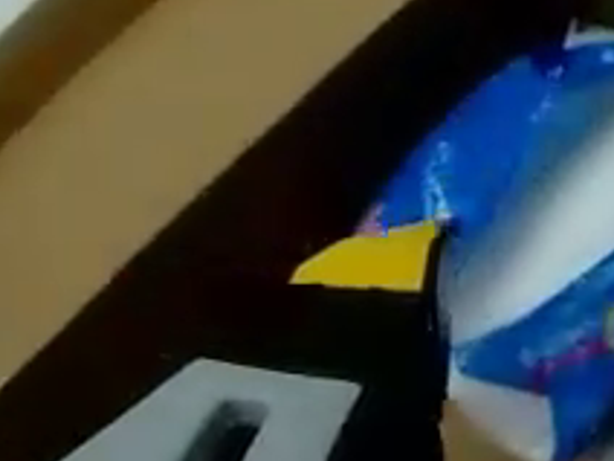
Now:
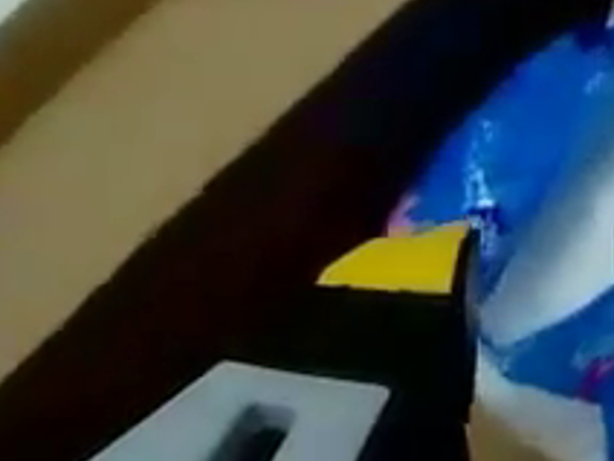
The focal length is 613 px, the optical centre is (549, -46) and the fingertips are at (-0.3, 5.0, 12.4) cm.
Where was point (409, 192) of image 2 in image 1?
[376, 203]
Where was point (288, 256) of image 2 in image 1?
[264, 256]
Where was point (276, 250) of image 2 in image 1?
[258, 251]
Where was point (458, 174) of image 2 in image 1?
[418, 187]
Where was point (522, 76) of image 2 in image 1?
[480, 96]
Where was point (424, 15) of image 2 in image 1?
[392, 38]
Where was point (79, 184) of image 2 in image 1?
[82, 188]
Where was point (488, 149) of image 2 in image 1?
[444, 166]
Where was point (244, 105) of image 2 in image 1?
[231, 119]
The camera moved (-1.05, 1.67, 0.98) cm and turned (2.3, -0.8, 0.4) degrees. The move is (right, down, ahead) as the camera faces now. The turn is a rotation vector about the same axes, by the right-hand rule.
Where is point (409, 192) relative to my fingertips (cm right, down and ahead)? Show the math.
Same point in image 1: (376, 203)
Lens distortion: too large to triangulate
Depth ≈ 15.7 cm
Right of the camera ≈ -3.9 cm
Down from the camera ≈ 6.6 cm
From the fingertips = (right, down, depth) − fingertips = (-3.9, 6.6, 15.7) − (-0.3, 5.0, 12.4) = (-3.6, 1.6, 3.3) cm
Between the fingers? no
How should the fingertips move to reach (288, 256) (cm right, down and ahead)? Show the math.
Same point in image 1: (264, 256)
Lens distortion: too large to triangulate
Depth ≈ 14.0 cm
Right of the camera ≈ -7.1 cm
Down from the camera ≈ 8.1 cm
From the fingertips = (right, down, depth) − fingertips = (-7.1, 8.1, 14.0) − (-0.3, 5.0, 12.4) = (-6.8, 3.1, 1.6) cm
Between the fingers? no
